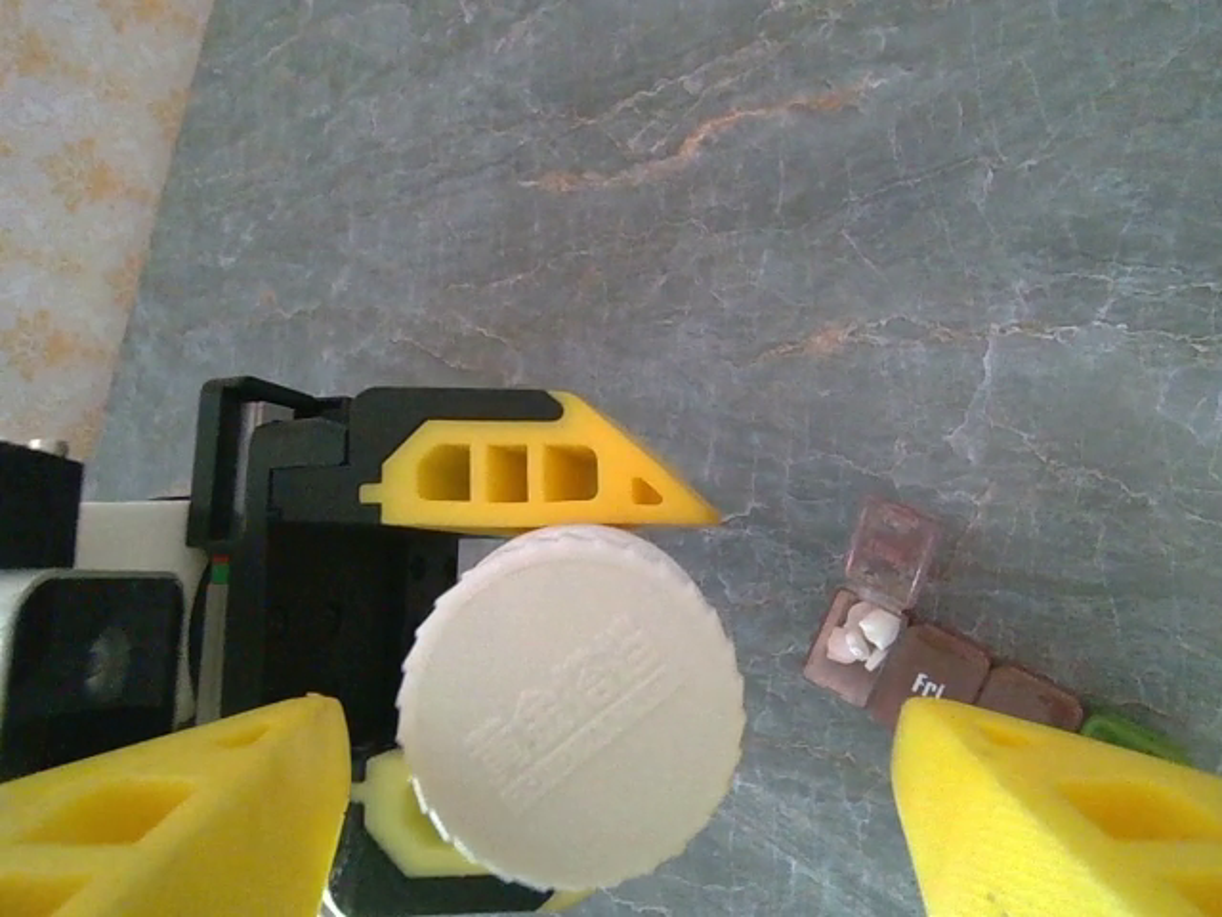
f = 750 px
depth to the ribbed white cap: 3.4 inches
the ribbed white cap width, estimated: 1.6 inches
distance camera to the containers: 9.8 inches
